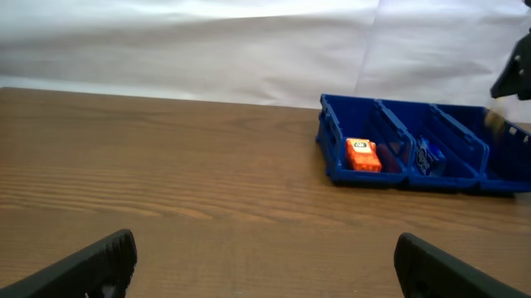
Q: Is the blue mint pack positioned to the left or right of the gripper in this frame? Tell me briefly.
A: right
Q: Check whether the orange box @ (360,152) sits less than 10cm away from the jaw tips. Return a boolean.
A: False
Q: how far is the blue mint pack in front of gripper along the direction its pointing
Give it in centimetres. Round it. Tell me briefly.
A: The blue mint pack: 29cm.
